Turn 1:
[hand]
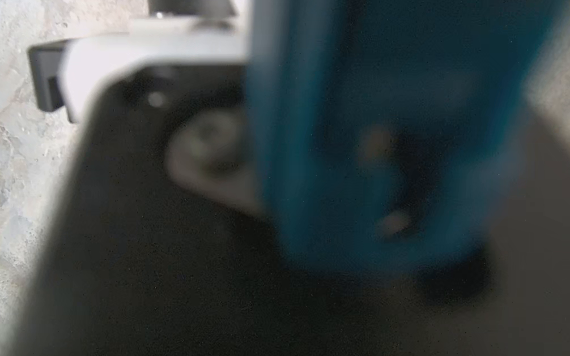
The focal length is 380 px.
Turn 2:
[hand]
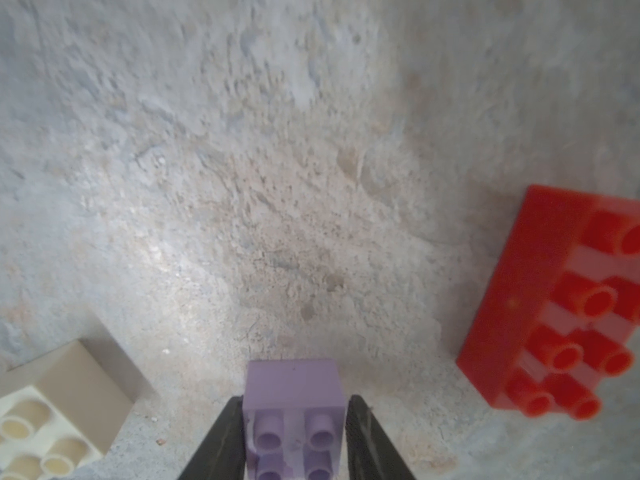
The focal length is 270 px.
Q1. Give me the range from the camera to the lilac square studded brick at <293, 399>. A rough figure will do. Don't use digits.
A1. eight centimetres

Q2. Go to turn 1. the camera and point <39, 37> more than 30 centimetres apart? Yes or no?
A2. no

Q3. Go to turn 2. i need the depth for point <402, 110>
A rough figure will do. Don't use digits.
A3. eight centimetres

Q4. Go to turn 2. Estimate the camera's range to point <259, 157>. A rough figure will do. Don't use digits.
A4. seven centimetres

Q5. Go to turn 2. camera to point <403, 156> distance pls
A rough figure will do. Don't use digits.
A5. eight centimetres

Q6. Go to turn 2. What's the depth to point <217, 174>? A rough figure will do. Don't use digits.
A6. seven centimetres

